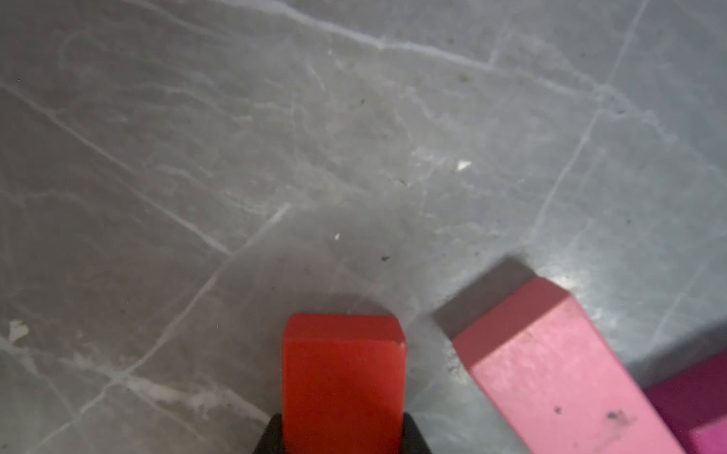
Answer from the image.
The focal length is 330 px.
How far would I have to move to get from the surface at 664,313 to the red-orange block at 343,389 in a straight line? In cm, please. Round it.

Somewhere around 9 cm.

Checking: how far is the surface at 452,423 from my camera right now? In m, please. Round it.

Around 0.10 m.

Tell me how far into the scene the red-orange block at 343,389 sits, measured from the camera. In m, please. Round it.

Depth: 0.08 m.

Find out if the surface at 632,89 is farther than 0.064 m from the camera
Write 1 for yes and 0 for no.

1

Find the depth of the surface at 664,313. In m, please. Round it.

Roughly 0.09 m.

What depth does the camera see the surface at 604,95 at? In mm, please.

84 mm from the camera.

